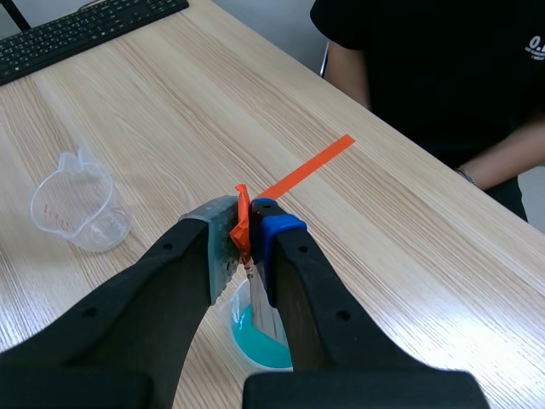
Query: Tell me the distance from the viewpoint to the point at (328, 208).
A: 26.7 cm
B: 46.0 cm
Result: B
Query: Can you measure the point at (523, 377) to the point at (485, 384)?
A: 4.2 cm
B: 7.1 cm
C: 11.9 cm
Result: A
Query: I'm trying to figure out how much farther back the point at (485, 384) is than the point at (315, 314). Any idea?
A: 28.1 cm
B: 44.8 cm
C: 113.9 cm
D: 71.4 cm
Result: A
Query: Which of the point at (523, 377) and the point at (94, 273) is at the front, depth-wise?
A: the point at (523, 377)
B: the point at (94, 273)
Result: A
Query: Distance of the point at (235, 383) relative to the point at (328, 208)?
A: 5.6 cm
B: 24.2 cm
C: 11.6 cm
Result: B
Query: What's the distance to the point at (14, 212) from the camera position?
A: 47.3 cm
B: 26.1 cm
C: 85.6 cm
Result: A
Query: camera to the point at (235, 383) distance pls
A: 73.7 cm
B: 35.7 cm
C: 106.0 cm
D: 51.3 cm
Result: B
